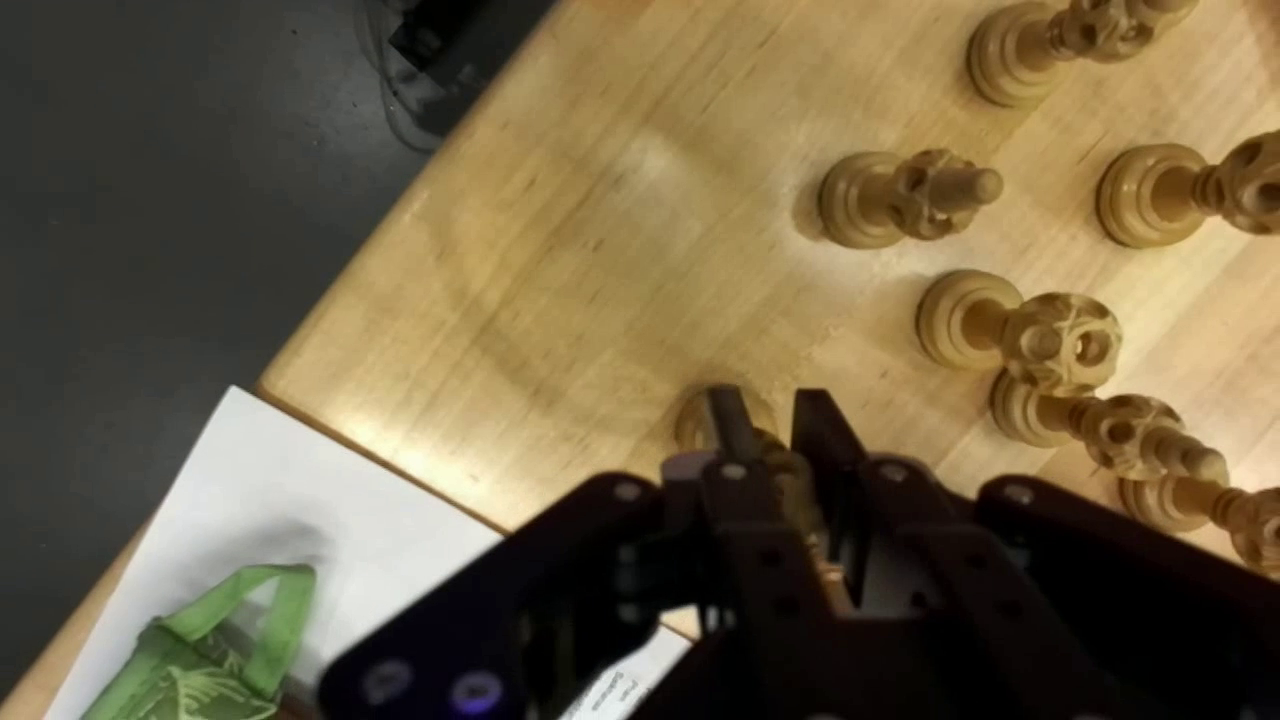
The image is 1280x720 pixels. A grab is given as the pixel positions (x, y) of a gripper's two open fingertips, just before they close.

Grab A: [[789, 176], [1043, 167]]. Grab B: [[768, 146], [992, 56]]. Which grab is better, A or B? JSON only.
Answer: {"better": "A", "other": "misses"}

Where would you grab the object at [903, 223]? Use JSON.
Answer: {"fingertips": [[823, 132], [1008, 266]]}

